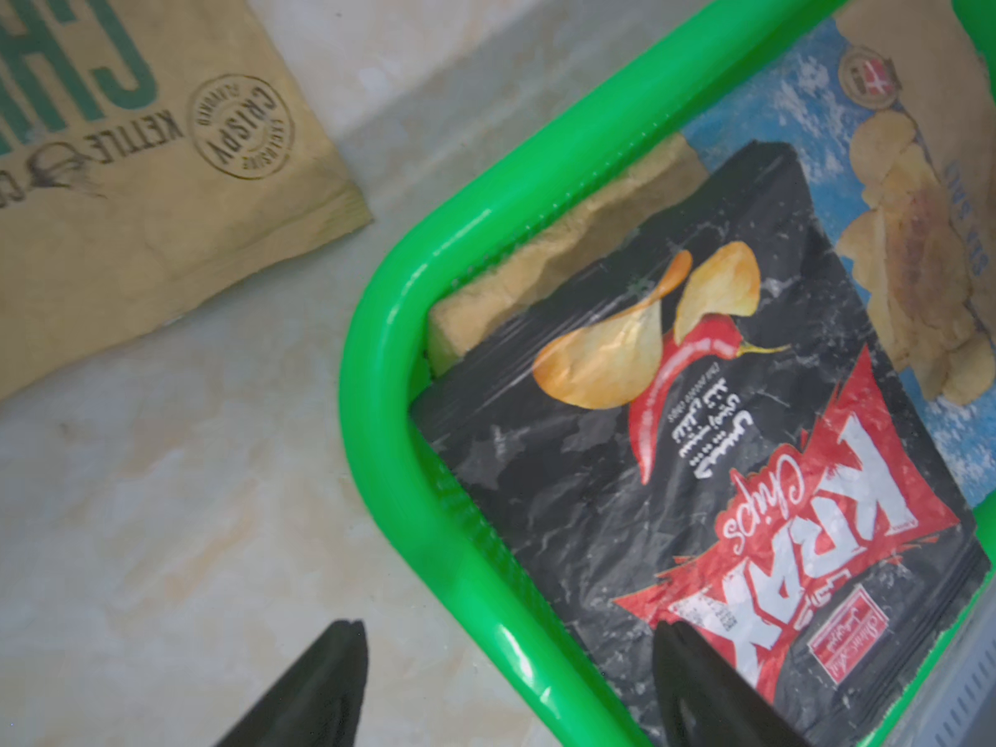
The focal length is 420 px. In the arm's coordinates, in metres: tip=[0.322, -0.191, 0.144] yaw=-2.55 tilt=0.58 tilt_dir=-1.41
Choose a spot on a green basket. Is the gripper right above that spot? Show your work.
Green basket: at (435, 527)
Where the gripper would land: (464, 571)
Offset right in the picture ≈ -0.009 m
Offset up in the picture ≈ 0.012 m
Picture right, in the arm's axes = (cos(yaw), sin(yaw)) = (cos(-2.55), sin(-2.55)) = (-0.830, -0.558)
Picture up, in the arm's axes = (-sin(yaw), cos(yaw)) = (0.558, -0.830)
Move = offset right * picture right + offset up * picture up = -0.009 * (-0.830, -0.558) + 0.012 * (0.558, -0.830) = (0.014, -0.005) m
Goal = tip + move = (0.322, -0.191) + (0.014, -0.005) = (0.336, -0.196) m
Length of the move = sqrt(0.014^2 + (-0.005)^2) = 0.015 m
Lined up (within 0.02 m)? 0.015 < 0.02, so yes
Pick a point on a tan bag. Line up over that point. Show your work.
Tan bag: at (107, 144)
Where the gripper would land: (464, 571)
Offset right in the picture ≈ -0.139 m
Offset up in the picture ≈ 0.155 m
Picture right, in the arm's axes = (cos(yaw), sin(yaw)) = (cos(-2.55), sin(-2.55)) = (-0.830, -0.558)
Picture up, in the arm's axes = (-sin(yaw), cos(yaw)) = (0.558, -0.830)
Move = offset right * picture right + offset up * picture up = -0.139 * (-0.830, -0.558) + 0.155 * (0.558, -0.830) = (0.202, -0.051) m
Goal = tip + move = (0.322, -0.191) + (0.202, -0.051) = (0.524, -0.242) m
Length of the move = sqrt(0.202^2 + (-0.051)^2) = 0.208 m
Lined up before the move (within 0.02 m)? 0.208 >= 0.02, so no
